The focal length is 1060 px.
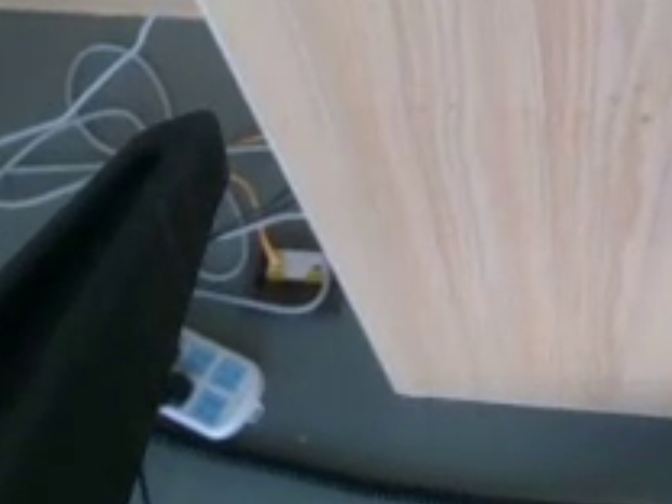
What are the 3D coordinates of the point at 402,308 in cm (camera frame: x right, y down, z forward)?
(5.3, 4.3, 83.2)

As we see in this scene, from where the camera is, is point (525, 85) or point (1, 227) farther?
point (1, 227)

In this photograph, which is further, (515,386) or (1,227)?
(1,227)

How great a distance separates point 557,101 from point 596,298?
0.268 m

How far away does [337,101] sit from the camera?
564 millimetres

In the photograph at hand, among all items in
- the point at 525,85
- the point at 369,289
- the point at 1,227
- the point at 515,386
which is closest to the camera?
the point at 525,85

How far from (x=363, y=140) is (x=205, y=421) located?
0.578 m

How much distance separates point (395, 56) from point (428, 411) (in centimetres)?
63.0

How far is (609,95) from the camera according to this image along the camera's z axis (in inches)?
20.14

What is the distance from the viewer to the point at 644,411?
1.003 metres

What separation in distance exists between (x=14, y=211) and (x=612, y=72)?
34.86 inches

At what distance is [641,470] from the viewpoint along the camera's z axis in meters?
1.028

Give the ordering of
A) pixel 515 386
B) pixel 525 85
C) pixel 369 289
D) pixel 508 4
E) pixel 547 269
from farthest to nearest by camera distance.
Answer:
pixel 515 386 → pixel 369 289 → pixel 547 269 → pixel 525 85 → pixel 508 4

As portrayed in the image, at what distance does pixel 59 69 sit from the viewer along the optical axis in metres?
1.294

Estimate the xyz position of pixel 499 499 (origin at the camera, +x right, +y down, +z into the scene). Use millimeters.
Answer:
(160, 239, 1044)

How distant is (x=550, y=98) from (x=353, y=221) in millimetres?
208

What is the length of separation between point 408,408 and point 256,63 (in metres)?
0.616

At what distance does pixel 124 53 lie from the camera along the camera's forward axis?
1285 mm

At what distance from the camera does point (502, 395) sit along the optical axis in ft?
3.320

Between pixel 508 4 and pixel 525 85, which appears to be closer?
pixel 508 4

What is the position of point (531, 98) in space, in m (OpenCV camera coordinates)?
(0.098, -0.077, 0.528)

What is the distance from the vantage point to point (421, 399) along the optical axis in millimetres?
1095

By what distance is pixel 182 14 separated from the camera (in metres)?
1.289
